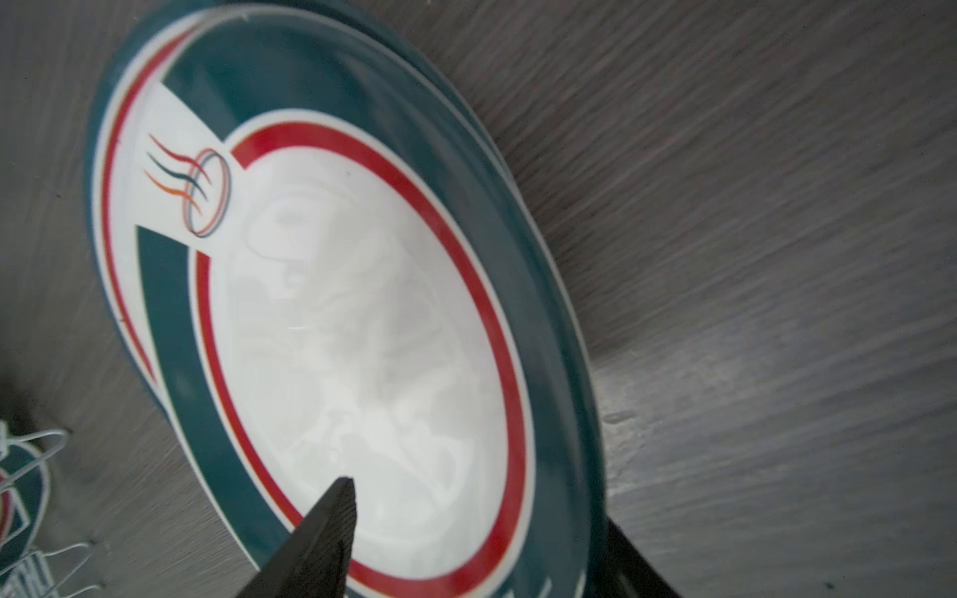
Query: Tell me the gap between the fingertips and the teal-rimmed plate @ (352, 320). Answer in millimeters. Roughly is fine.
Result: Close to 66 mm.
